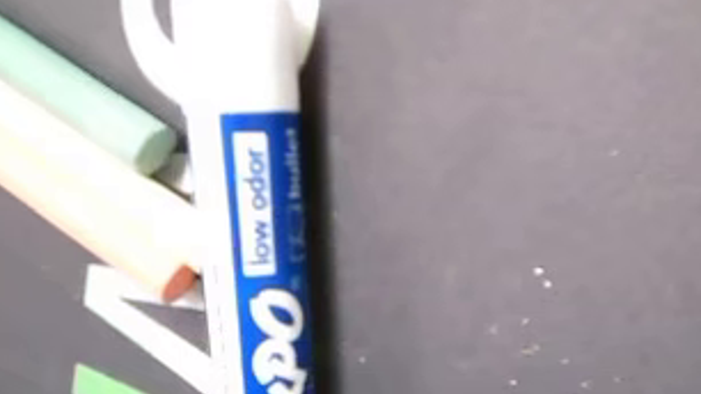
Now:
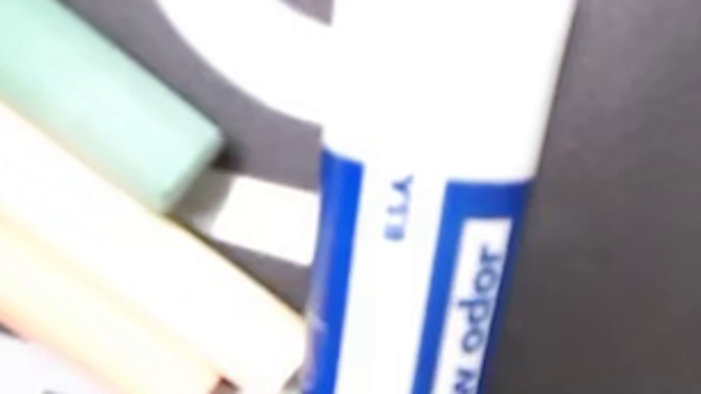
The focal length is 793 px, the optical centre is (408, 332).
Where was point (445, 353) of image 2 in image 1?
[243, 210]
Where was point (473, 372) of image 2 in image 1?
[266, 222]
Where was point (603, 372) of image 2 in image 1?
[395, 241]
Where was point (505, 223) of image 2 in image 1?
[261, 134]
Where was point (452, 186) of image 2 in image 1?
[223, 116]
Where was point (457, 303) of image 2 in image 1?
[242, 180]
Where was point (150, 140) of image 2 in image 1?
[128, 134]
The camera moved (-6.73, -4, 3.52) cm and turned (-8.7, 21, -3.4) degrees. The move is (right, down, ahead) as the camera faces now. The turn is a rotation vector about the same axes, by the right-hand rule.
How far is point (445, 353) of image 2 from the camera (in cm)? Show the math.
Same point in image 1: (243, 210)
Lens distortion: small
Without the rotation = (243, 210) rotated by (8.7, -21, 3.4) degrees = (-104, 28)
Disparity in x = -104 − 445 = -549 px
Pixels from centre = -104 − 408 = -512 px
Depth = (focal length × move right − pixels from centre × move ahead) ÷ disparity = (793 × (-6.73) − (-512) × 3.52) ÷ (-549) = (-5336.89 − (-1802.24)) ÷ (-549) = -3534.65 ÷ (-549) = 6.4 cm
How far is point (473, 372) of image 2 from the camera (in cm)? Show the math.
Same point in image 1: (266, 222)
Lens distortion: small
Without the rotation = (266, 222) rotated by (8.7, -21, 3.4) degrees = (-72, 48)
Disparity in x = -72 − 473 = -545 px
Pixels from centre = -72 − 408 = -480 px
Depth = (focal length × move right − pixels from centre × move ahead) ÷ disparity = (793 × (-6.73) − (-480) × 3.52) ÷ (-545) = (-5336.89 − (-1689.6)) ÷ (-545) = -3647.29 ÷ (-545) = 6.7 cm
